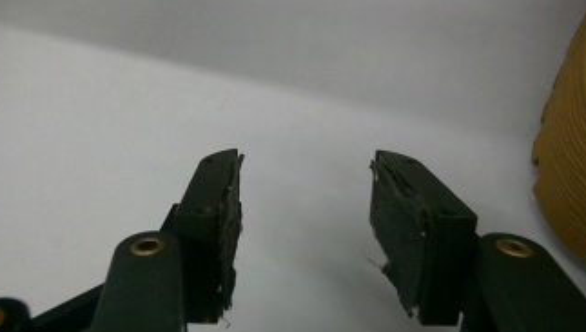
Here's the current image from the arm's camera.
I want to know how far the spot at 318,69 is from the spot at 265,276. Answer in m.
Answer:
Best guess: 0.095 m.
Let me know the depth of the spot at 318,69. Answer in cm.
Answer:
Depth: 18.1 cm.
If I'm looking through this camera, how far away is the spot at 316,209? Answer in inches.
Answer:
Depth: 5.8 in.
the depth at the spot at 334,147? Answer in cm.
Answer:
Its depth is about 15.8 cm.
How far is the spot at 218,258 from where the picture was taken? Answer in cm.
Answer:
Estimated at 7.3 cm.
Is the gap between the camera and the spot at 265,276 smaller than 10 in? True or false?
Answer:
true
